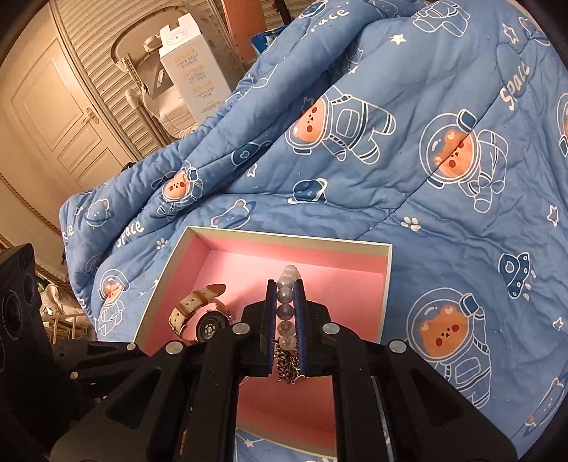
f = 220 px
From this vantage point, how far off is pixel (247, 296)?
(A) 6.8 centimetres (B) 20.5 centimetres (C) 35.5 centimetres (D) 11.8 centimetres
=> (B)
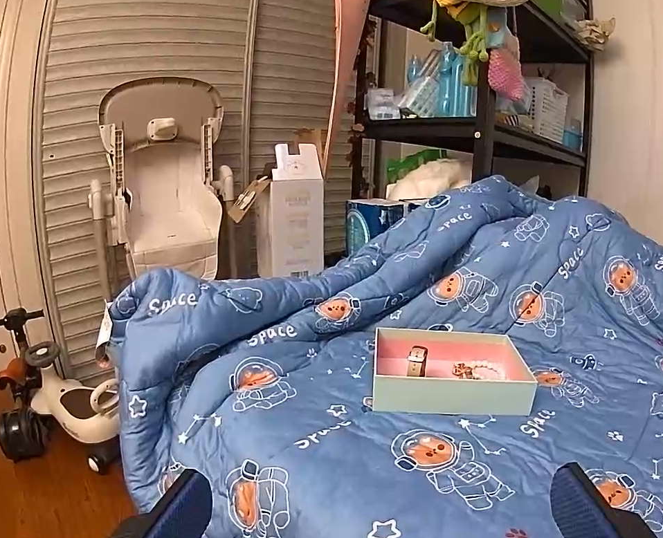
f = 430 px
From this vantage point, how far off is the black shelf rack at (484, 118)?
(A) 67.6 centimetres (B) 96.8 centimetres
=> (B)
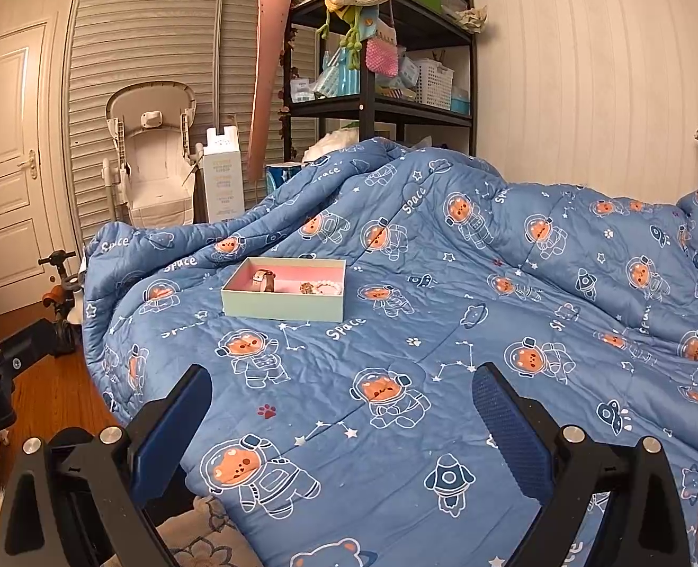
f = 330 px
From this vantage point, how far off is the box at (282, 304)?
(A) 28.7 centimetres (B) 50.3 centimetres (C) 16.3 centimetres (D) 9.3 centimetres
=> (B)
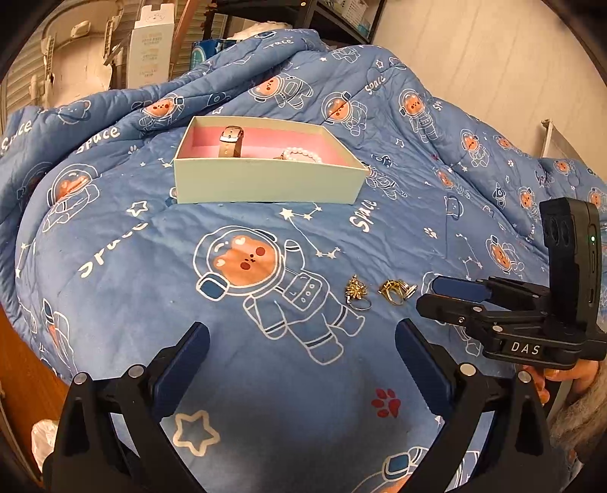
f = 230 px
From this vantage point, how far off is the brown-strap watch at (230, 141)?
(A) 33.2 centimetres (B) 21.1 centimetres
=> (B)
